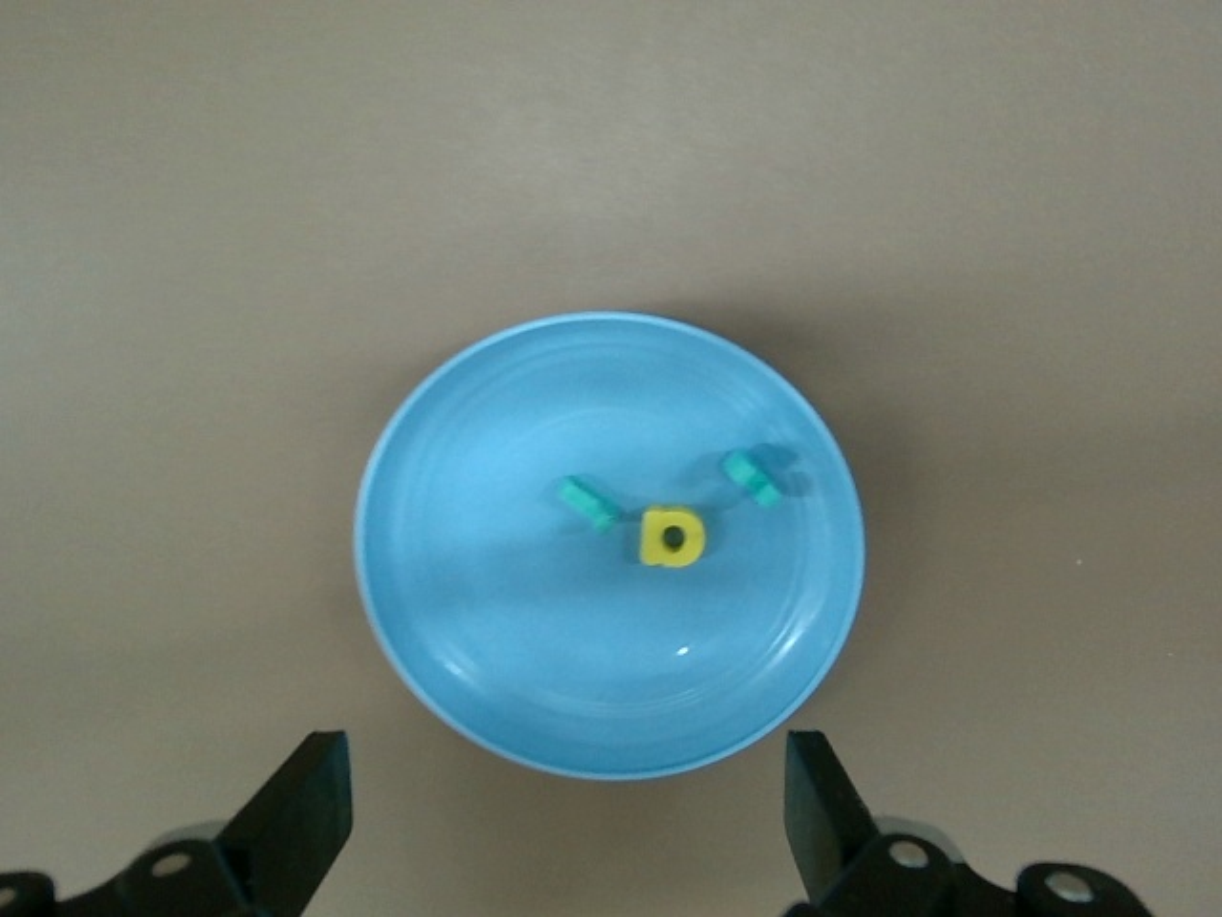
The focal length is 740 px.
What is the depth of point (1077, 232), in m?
0.269
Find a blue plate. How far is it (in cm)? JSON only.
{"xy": [583, 660], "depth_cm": 32.1}
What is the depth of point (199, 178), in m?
0.276
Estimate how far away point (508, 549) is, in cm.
30.9
